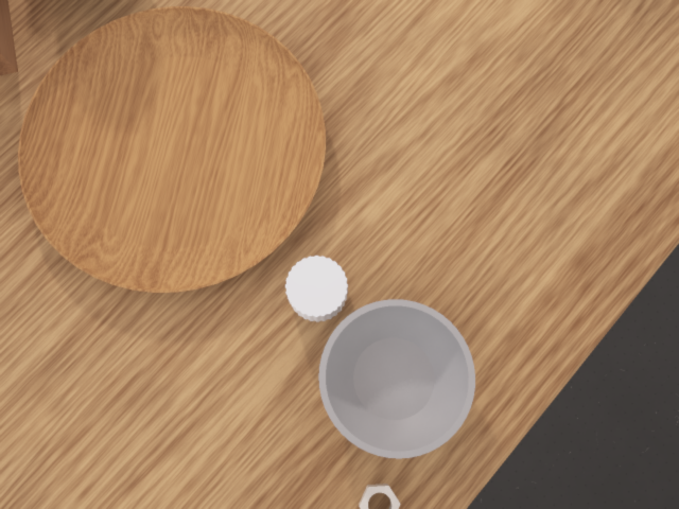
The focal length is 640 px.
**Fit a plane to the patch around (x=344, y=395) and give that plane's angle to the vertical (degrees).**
42°.

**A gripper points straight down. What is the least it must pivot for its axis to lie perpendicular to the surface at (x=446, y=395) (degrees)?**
48°.

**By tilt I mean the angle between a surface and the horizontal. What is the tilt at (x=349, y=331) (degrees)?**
59°.

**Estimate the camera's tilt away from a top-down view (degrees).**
13°.

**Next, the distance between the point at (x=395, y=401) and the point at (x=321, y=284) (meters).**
0.08 meters.

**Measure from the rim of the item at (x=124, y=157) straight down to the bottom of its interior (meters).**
0.01 meters.

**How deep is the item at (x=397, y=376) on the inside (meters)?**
0.02 meters.

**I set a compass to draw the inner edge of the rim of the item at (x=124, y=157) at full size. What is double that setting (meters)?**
0.18 meters.

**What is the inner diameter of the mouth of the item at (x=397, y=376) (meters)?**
0.08 meters.

